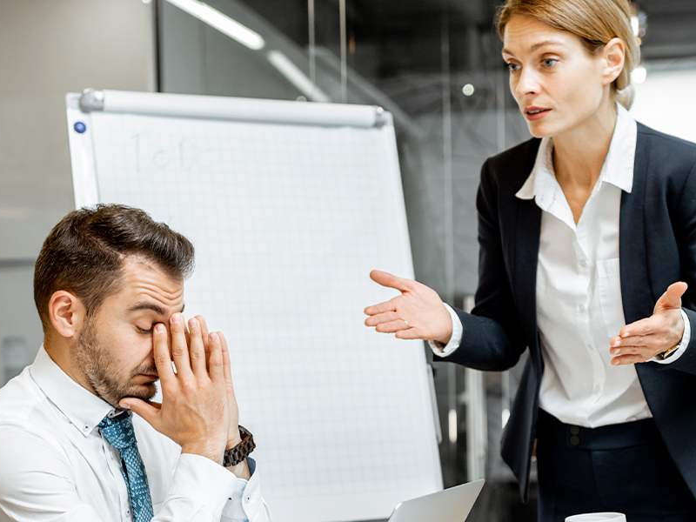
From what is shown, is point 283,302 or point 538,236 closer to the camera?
point 538,236

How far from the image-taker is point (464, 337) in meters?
1.69

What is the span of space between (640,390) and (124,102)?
1.31 metres

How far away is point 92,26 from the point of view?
267 cm

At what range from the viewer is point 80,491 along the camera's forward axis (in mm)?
1365

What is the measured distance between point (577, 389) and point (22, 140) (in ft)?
5.77

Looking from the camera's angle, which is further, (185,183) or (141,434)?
(185,183)

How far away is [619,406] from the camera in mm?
1615

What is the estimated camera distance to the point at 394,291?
7.47ft

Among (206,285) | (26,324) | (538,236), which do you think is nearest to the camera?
(538,236)

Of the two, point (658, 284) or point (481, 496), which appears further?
point (481, 496)

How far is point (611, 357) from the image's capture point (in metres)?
1.54

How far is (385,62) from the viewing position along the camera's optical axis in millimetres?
3373

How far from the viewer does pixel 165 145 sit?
2089 millimetres

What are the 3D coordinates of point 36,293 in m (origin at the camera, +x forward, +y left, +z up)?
(1.48, 0.51, -0.05)

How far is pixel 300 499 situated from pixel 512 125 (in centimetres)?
184

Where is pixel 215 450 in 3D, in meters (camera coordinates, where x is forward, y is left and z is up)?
(1.34, 0.20, -0.29)

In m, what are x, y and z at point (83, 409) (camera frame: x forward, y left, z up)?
(1.43, 0.42, -0.24)

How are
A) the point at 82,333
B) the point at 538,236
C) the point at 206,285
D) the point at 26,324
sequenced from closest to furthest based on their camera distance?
the point at 82,333
the point at 538,236
the point at 206,285
the point at 26,324

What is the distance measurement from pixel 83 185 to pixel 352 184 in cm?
66

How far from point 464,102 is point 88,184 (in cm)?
177

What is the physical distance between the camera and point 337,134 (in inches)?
90.1

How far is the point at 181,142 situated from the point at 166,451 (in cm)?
79
